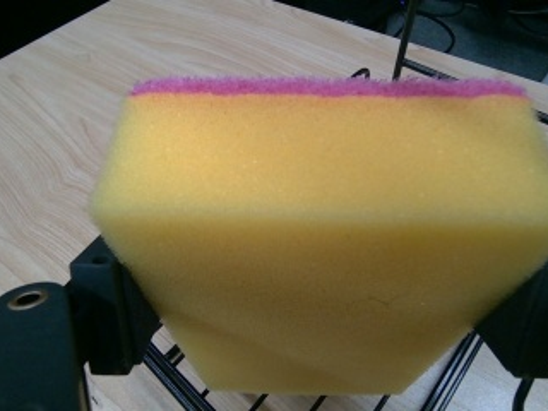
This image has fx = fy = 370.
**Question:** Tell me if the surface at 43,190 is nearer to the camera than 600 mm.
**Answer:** yes

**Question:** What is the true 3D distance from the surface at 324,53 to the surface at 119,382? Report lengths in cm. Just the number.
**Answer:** 29.5

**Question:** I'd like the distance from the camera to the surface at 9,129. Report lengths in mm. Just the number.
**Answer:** 305

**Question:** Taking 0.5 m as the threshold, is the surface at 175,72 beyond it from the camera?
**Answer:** no

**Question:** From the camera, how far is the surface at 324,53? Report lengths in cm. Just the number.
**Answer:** 33.3

